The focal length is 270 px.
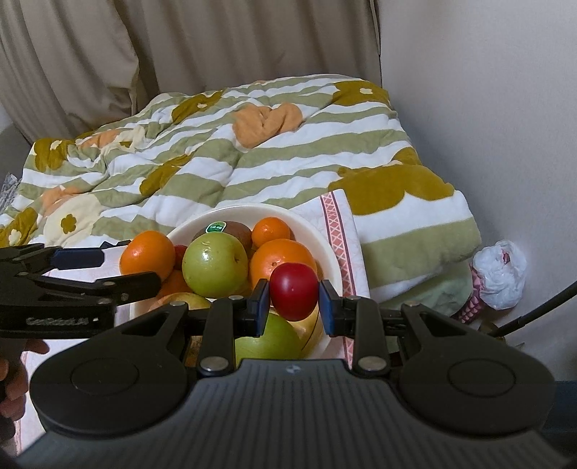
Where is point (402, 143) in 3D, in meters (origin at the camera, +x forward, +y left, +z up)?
(0.615, -0.277, 0.202)

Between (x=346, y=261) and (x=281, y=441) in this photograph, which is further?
(x=346, y=261)

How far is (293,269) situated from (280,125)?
2.327 feet

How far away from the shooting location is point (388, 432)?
0.116 feet

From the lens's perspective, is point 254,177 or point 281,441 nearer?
point 281,441

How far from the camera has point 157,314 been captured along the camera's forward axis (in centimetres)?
8.2

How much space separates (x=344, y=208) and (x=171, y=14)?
1241mm

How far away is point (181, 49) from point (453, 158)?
48.72 inches

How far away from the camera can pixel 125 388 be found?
0.042 meters

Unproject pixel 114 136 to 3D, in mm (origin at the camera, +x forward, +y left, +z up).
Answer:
(904, 744, 365)

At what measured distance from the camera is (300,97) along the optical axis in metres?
0.842

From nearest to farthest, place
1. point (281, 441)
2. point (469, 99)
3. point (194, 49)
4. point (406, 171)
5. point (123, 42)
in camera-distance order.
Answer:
point (281, 441) < point (406, 171) < point (469, 99) < point (123, 42) < point (194, 49)

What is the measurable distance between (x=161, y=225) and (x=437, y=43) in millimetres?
884

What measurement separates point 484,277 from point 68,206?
3.916 ft

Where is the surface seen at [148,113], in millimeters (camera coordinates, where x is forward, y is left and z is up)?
(1010, 644, 494)

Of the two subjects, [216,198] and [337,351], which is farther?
[216,198]

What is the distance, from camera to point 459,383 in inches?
1.71

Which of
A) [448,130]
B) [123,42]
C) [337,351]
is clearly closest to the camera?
[337,351]

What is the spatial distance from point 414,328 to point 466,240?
38.1 cm

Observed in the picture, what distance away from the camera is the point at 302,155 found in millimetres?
682

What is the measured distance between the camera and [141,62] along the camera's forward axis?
0.979 m

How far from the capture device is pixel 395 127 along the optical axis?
2.235ft

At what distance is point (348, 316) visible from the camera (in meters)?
0.100
